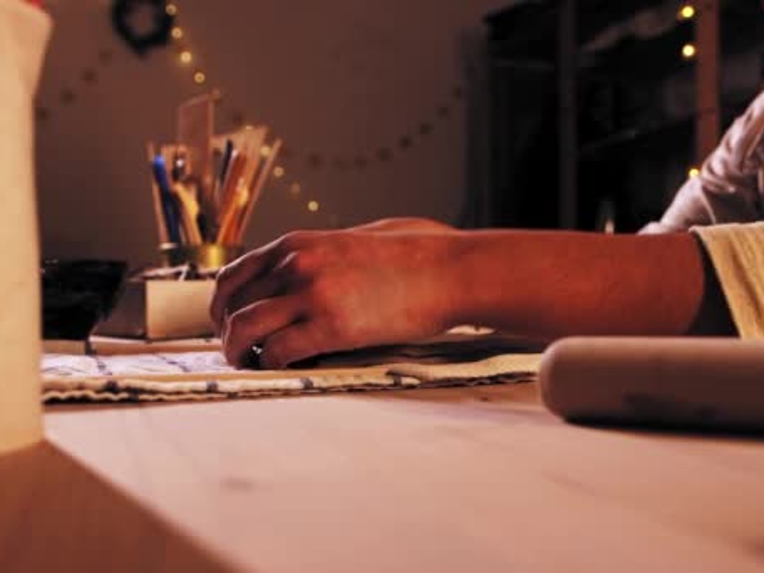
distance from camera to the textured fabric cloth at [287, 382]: 0.65 meters
